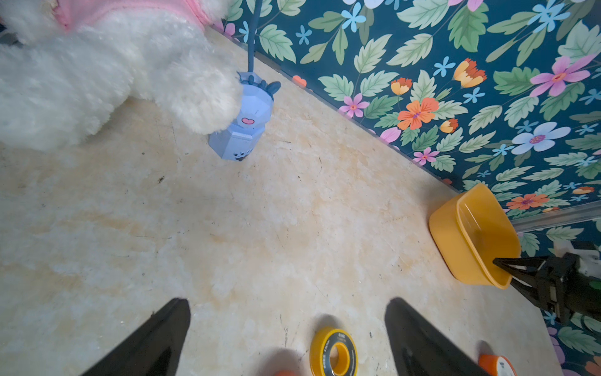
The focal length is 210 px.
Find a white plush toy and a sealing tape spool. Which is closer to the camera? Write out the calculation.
White plush toy: pixel (103, 51), depth ≈ 17.9 cm
Sealing tape spool: pixel (330, 338), depth ≈ 23.8 cm
Depths: 17.9 < 23.8
Closer to the camera: white plush toy
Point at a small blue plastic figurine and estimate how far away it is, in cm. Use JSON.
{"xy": [232, 143], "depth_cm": 24.9}
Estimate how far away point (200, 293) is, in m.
0.210
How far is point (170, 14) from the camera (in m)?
0.196
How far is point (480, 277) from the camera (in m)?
0.382
